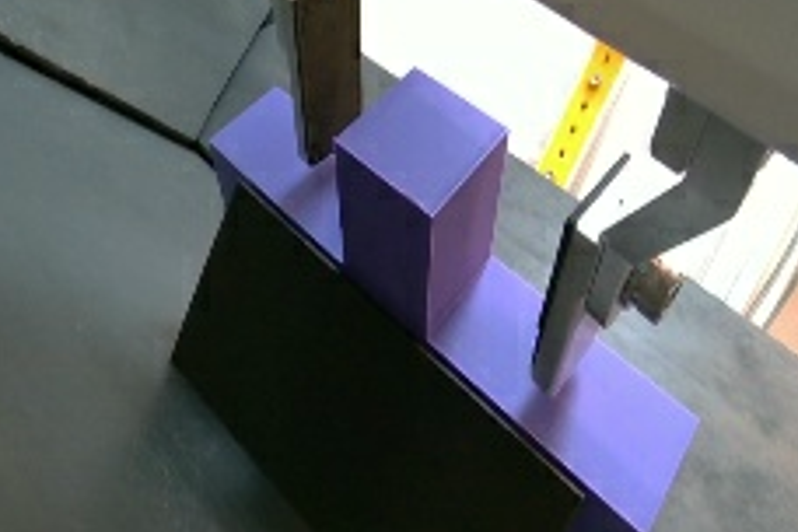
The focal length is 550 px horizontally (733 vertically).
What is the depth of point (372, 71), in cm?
55.3
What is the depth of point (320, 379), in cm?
15.2
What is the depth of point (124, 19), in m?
0.424
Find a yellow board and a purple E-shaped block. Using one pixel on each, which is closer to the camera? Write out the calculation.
Yellow board: pixel (561, 159), depth ~ 53.3 cm
Purple E-shaped block: pixel (421, 176), depth ~ 12.3 cm
Compare the depths: 12.3 < 53.3
Answer: purple E-shaped block
